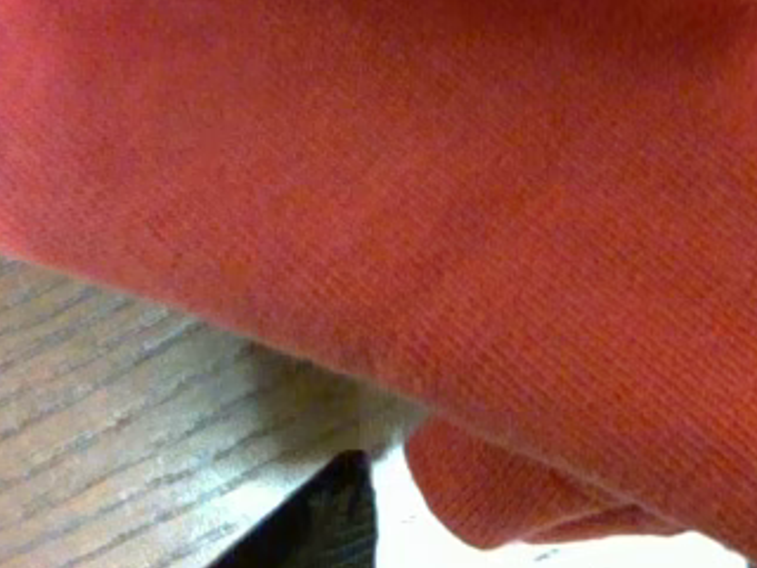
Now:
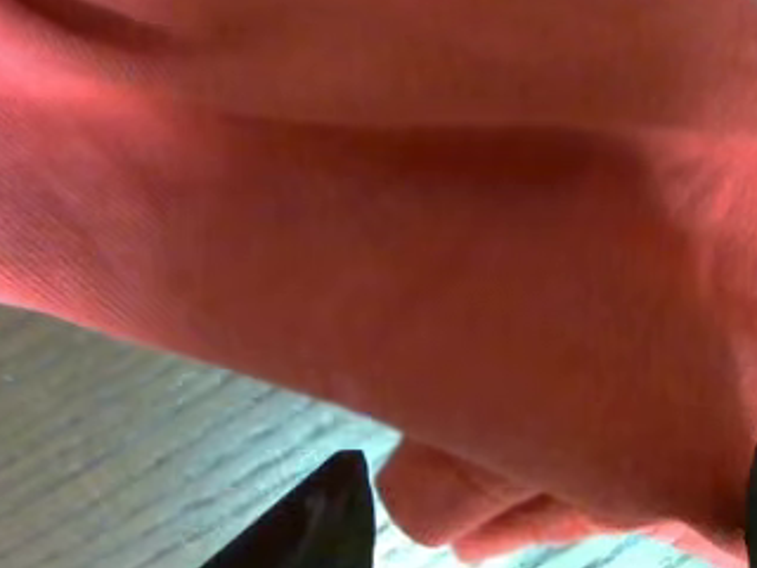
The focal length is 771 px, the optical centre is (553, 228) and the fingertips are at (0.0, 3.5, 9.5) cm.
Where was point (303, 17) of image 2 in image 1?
out of view
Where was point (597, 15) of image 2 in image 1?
out of view
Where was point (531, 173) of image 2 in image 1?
[662, 41]
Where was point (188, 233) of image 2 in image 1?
[129, 103]
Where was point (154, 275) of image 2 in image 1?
[70, 166]
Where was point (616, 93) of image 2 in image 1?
out of view
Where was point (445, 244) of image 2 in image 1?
[528, 138]
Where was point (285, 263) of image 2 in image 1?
[282, 162]
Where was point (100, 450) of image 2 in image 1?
[43, 404]
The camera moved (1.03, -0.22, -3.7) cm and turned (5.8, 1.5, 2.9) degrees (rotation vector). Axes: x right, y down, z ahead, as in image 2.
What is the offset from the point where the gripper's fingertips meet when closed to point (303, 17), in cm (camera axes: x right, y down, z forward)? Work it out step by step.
In image 1: out of view, so can't triangulate
Depth by eye ≈ 10.9 cm
Right of the camera = (x − centre x) × depth ÷ focal length = (303 − 553) × 10.9 ÷ 771 = -3.5 cm
Down from the camera = (y − centre y) × depth ÷ focal length = (17 − 228) × 10.9 ÷ 771 = -3.0 cm
Offset = (right, down, depth) − fingertips = (-3.5, -3.0, 10.9) − (0.0, 3.5, 9.5) = (-3.5, -6.5, 1.4) cm
If I closed now, would that point be between the fingertips? no
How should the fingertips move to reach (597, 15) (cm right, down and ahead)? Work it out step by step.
In image 1: out of view, so can't triangulate
Depth by eye ≈ 11.2 cm
Right of the camera = (x − centre x) × depth ÷ focal length = (597 − 553) × 11.2 ÷ 771 = 0.6 cm
Down from the camera = (y − centre y) × depth ÷ focal length = (15 − 228) × 11.2 ÷ 771 = -3.1 cm
Offset = (right, down, depth) − fingertips = (0.6, -3.1, 11.2) − (0.0, 3.5, 9.5) = (0.6, -6.6, 1.7) cm
If I closed now, would that point be between the fingertips? no
